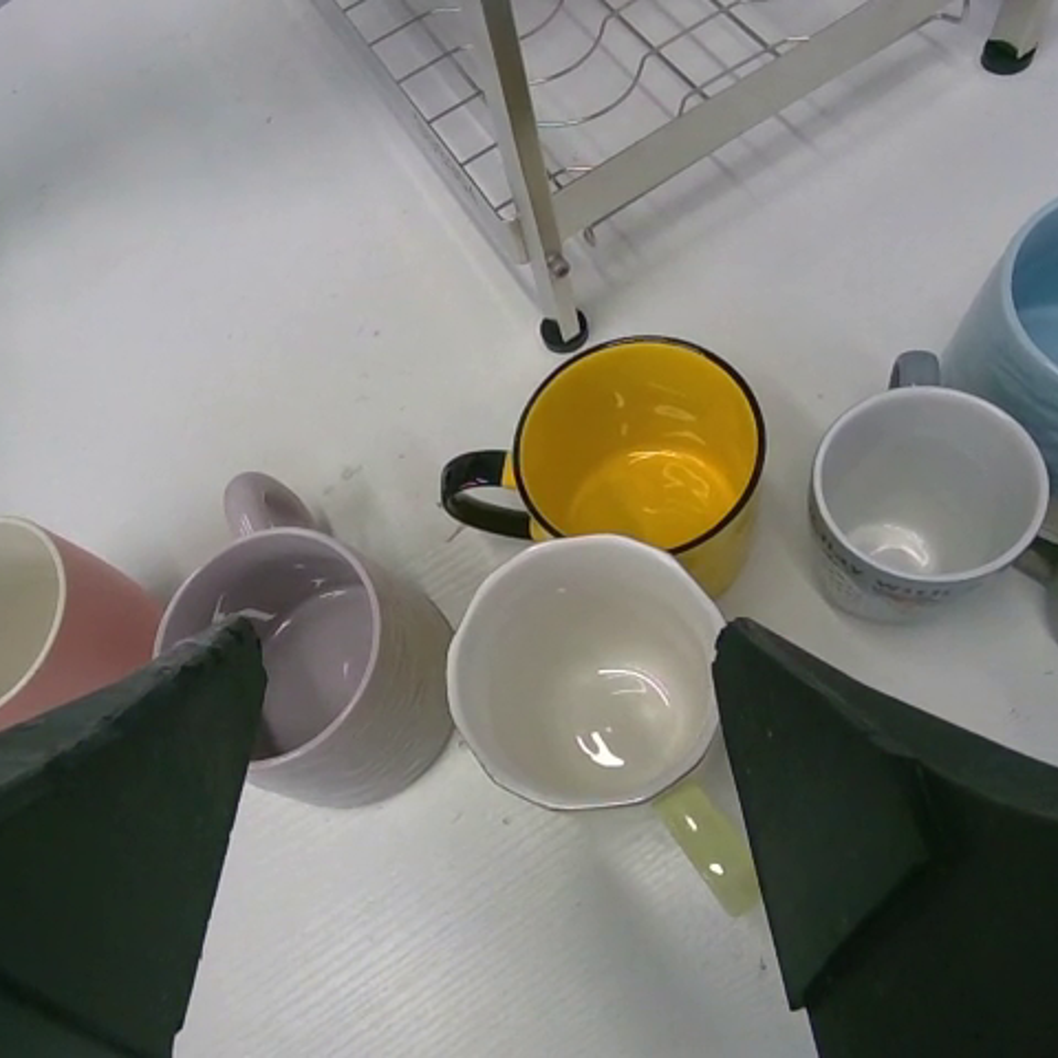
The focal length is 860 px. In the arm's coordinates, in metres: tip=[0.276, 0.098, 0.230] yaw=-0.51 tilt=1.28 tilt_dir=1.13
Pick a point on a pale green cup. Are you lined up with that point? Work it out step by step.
Pale green cup: pixel (587, 675)
Going straight down, the gripper lands at: (621, 778)
Error right in the image ≈ -0.011 m
Error up in the image ≈ 0.041 m
Image right, in the arm's axes = (cos(yaw), sin(yaw)) = (cos(-0.51), sin(-0.51)) = (0.873, -0.488)
Image up, in the arm's axes = (-sin(yaw), cos(yaw)) = (0.488, 0.873)
Move = error right · image right + error up · image up = -0.011 · (0.873, -0.488) + 0.041 · (0.488, 0.873) = (0.010, 0.041) m
Goal = tip + move = (0.276, 0.098) + (0.010, 0.041) = (0.286, 0.139) m
Distance to move = √(0.010² + 0.041²) = 0.042 m
Lined up (within 0.02 m)? 0.042 ≥ 0.02, so no
